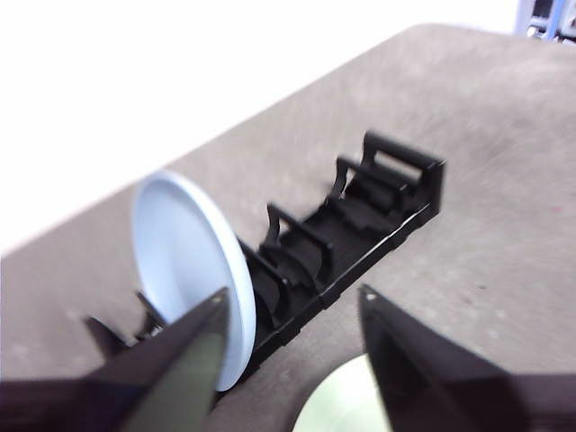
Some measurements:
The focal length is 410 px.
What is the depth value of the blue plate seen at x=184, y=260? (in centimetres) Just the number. 40.3
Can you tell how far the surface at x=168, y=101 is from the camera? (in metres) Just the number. 0.667
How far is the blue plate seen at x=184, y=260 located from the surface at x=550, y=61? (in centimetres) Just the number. 75.0
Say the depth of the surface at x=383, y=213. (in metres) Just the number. 0.502
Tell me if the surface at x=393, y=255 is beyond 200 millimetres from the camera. yes
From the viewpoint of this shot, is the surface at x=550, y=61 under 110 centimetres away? yes
